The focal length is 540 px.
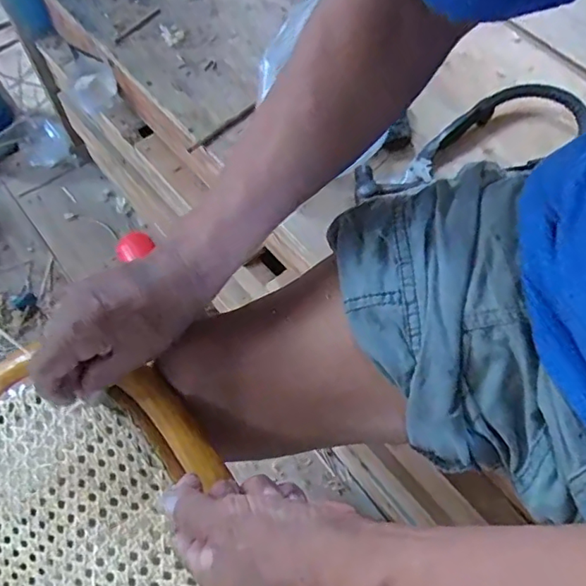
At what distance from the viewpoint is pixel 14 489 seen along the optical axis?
39.7cm

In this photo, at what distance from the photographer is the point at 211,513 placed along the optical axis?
28.6 cm

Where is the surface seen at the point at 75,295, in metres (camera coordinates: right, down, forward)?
(-0.133, 0.002, 0.327)

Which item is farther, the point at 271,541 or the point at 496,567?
the point at 271,541

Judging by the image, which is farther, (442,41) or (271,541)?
(442,41)

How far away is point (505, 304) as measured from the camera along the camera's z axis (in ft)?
1.06

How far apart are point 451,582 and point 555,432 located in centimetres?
11.8

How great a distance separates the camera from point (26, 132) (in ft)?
2.91

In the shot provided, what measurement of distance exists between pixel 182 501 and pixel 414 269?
0.20 m

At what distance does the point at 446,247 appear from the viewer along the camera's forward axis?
0.35 m

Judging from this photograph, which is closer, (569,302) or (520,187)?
(569,302)

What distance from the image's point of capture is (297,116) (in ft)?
1.08

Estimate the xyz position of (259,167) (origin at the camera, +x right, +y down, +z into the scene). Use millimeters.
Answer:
(-21, -76, 339)

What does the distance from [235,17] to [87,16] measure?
6.42 inches

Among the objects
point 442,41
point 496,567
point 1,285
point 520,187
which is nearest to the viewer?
point 496,567

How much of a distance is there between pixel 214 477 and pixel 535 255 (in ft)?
0.79

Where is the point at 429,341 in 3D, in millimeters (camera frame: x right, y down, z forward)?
(83, 31, 333)

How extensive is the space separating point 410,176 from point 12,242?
618 mm

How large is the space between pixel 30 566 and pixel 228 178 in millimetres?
318

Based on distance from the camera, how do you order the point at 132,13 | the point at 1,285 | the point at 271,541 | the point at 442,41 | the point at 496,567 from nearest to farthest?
the point at 496,567
the point at 271,541
the point at 442,41
the point at 132,13
the point at 1,285

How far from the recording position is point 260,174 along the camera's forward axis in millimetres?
339

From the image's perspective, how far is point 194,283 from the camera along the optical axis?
34.0 cm

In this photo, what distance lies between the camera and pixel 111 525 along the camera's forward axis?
36.3 centimetres
